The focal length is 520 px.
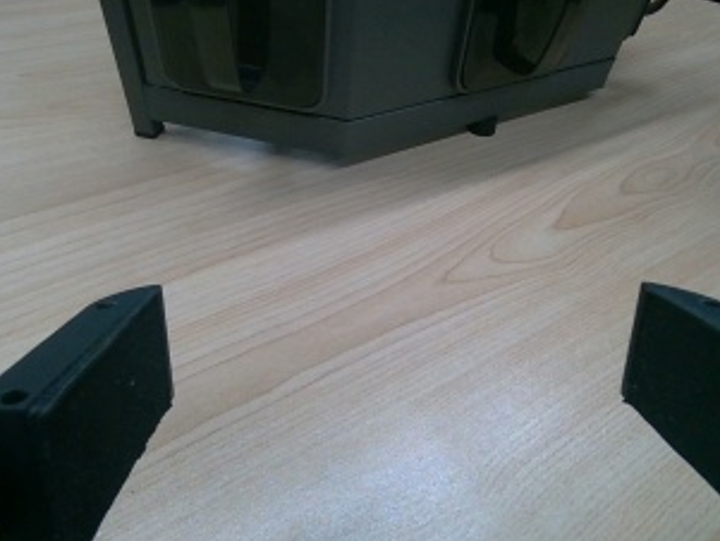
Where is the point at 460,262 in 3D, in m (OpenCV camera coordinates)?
(0.047, -0.004, 0.246)

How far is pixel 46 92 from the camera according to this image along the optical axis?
1.114ft

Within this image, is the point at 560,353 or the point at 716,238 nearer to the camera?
the point at 560,353

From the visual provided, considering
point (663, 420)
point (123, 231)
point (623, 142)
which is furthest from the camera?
point (623, 142)

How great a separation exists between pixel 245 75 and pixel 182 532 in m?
0.19

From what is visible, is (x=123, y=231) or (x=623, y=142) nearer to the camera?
(x=123, y=231)

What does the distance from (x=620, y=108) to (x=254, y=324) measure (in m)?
0.34

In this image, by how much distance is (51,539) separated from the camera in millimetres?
60

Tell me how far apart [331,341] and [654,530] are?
4.76 inches

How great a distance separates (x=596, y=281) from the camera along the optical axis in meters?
0.24

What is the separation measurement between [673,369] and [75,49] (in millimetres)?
457

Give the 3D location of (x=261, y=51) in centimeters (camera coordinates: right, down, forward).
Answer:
(-4.7, -10.5, 24.8)

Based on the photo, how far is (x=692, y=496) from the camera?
168mm

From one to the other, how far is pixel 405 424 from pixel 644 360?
0.320 feet

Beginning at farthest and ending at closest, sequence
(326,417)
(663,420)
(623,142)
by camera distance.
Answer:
(623,142)
(326,417)
(663,420)

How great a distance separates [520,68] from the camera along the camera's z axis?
31.1cm

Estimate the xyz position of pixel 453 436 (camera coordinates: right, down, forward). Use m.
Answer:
(0.031, 0.056, 0.176)

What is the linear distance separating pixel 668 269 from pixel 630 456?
0.12 m

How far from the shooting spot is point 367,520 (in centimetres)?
15.3

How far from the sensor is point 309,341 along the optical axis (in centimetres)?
20.2

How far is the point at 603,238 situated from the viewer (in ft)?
0.89

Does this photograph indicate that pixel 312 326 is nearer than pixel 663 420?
No

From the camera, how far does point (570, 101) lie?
0.40 metres
